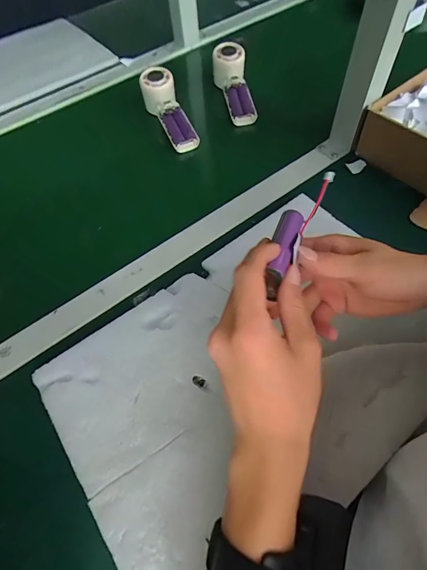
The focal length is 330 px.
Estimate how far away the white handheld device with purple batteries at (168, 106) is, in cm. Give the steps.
Edges: (149, 67), (185, 153)
Physical size ~ 15.3 cm
Size in the image = sqrt((185 - 149)**2 + (153 - 67)**2) = 93 px
Distance from the camera = focal length * physical size / size in the image = 330 * 15.3 / 93 = 54.3 cm
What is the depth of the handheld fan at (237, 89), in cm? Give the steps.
Edges: (224, 42), (241, 127)
Physical size ~ 15.3 cm
Size in the image = sqrt((241 - 224)**2 + (127 - 42)**2) = 87 px
Distance from the camera = focal length * physical size / size in the image = 330 * 15.3 / 87 = 58.0 cm
